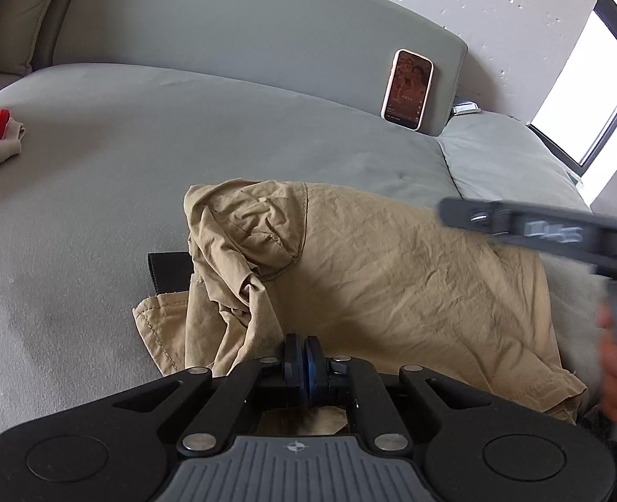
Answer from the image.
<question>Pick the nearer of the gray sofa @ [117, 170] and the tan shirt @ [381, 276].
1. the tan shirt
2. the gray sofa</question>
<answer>1.</answer>
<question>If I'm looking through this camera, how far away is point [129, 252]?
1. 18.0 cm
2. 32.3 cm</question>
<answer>1.</answer>
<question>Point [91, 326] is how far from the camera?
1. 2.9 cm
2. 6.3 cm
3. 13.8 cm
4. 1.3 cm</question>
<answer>3.</answer>
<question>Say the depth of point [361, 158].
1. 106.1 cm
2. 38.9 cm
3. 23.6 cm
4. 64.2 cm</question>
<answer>2.</answer>
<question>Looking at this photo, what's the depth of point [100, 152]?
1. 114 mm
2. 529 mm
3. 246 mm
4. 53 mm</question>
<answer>3.</answer>
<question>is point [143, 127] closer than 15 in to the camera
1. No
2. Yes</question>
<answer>2.</answer>
